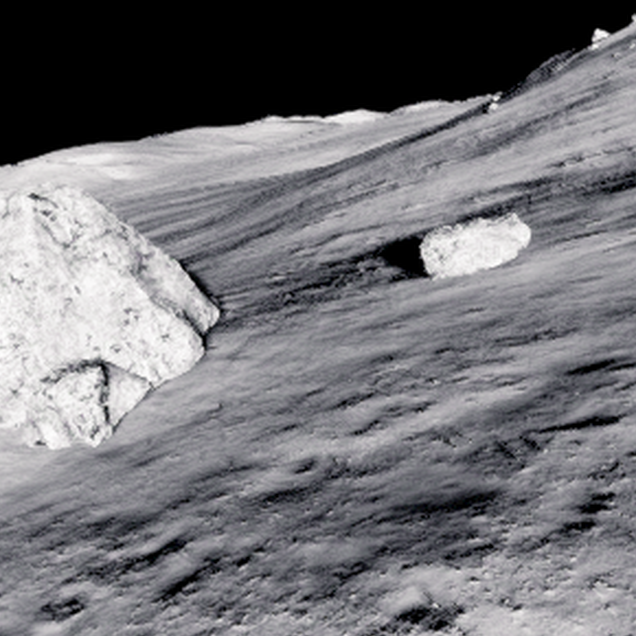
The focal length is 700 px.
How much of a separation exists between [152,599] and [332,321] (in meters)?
10.0

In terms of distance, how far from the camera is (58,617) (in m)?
8.98

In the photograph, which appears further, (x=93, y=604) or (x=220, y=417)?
(x=220, y=417)

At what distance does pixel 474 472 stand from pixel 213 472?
435 cm

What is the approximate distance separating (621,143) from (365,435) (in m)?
24.4

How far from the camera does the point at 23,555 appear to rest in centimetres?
1079

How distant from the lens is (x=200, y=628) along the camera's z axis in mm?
7831

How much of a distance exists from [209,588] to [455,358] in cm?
653

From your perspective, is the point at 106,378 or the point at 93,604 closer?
the point at 93,604

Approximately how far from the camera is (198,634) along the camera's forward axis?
774 centimetres

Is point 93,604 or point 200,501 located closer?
point 93,604

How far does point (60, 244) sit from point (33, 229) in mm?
708

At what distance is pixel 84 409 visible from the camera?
14.1 metres

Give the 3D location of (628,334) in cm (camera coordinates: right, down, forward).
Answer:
(489, 25, 1248)

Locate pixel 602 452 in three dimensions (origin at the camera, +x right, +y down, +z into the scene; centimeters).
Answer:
(325, 158, 907)

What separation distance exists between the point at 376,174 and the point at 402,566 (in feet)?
130

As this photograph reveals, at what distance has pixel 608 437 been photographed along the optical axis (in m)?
9.38

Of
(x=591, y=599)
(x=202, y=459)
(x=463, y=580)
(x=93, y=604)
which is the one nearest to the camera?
(x=591, y=599)

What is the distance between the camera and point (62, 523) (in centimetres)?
1155

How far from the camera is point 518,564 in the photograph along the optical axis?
734cm

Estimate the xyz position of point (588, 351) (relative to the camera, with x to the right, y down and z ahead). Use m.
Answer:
(4.17, 0.53, 12.12)

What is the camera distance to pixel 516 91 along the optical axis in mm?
73510

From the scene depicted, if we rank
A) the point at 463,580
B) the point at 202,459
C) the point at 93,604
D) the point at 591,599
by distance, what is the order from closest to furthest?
the point at 591,599
the point at 463,580
the point at 93,604
the point at 202,459
